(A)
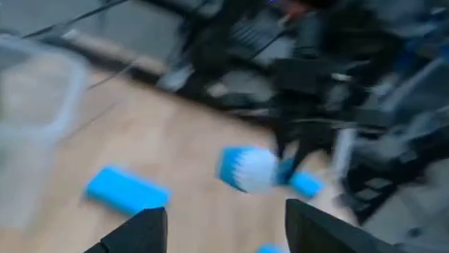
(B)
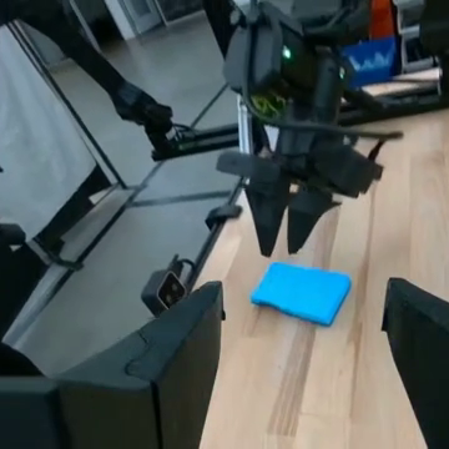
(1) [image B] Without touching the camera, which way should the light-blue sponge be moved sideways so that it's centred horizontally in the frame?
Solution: Left
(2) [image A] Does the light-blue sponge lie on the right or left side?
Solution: Left
